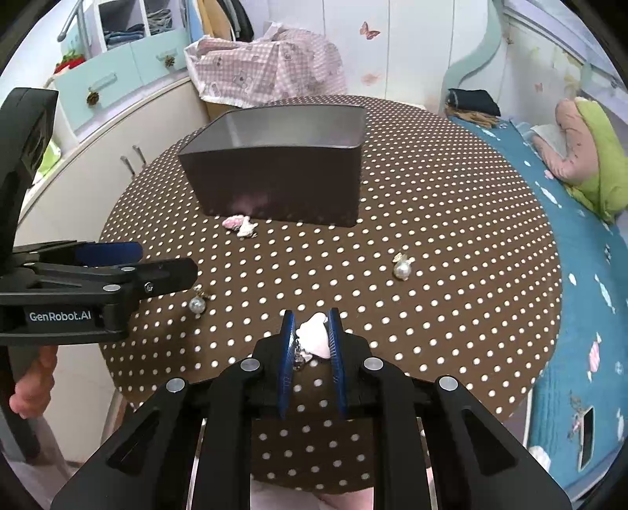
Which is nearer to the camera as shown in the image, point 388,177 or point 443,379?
point 443,379

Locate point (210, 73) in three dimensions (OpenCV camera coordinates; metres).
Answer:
(-0.438, -0.828, 0.768)

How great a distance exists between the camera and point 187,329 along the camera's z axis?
14.6 cm

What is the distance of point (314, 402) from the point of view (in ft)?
0.38

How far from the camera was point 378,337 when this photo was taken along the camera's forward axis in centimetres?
13.4

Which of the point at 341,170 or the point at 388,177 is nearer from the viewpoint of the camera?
the point at 341,170

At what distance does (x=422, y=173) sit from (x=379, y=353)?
0.638 ft

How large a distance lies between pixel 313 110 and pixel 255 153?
9.6 cm

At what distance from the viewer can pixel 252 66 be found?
71.8cm

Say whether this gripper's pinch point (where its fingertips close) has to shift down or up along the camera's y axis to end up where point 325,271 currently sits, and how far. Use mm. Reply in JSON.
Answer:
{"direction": "up", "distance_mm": 30}

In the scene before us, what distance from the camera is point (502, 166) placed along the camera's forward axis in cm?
23.9

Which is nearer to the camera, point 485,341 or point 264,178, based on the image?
point 485,341

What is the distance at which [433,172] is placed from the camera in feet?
0.76

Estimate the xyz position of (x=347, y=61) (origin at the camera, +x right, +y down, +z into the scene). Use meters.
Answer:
(0.250, -1.298, 1.170)

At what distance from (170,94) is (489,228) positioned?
114.3 centimetres

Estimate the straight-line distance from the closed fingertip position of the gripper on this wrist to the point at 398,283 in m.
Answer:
0.07

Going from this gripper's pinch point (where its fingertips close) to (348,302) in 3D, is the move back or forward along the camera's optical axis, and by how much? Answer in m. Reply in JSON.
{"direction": "forward", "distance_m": 0.021}

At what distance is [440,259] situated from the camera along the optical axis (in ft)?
0.53

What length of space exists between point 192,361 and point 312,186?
5.61 inches

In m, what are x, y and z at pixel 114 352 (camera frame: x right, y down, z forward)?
(-0.154, 0.072, 0.135)

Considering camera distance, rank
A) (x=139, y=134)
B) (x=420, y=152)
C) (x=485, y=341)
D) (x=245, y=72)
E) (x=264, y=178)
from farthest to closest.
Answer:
1. (x=245, y=72)
2. (x=139, y=134)
3. (x=420, y=152)
4. (x=264, y=178)
5. (x=485, y=341)

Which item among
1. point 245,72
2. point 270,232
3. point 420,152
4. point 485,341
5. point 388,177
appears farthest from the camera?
point 245,72

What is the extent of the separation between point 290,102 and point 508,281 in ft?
1.52

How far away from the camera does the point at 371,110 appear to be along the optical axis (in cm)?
35.2

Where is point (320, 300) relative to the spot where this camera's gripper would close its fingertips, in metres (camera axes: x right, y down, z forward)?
(0.006, -0.011, 0.024)

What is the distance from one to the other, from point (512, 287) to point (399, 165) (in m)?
0.17

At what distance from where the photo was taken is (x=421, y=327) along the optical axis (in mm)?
134
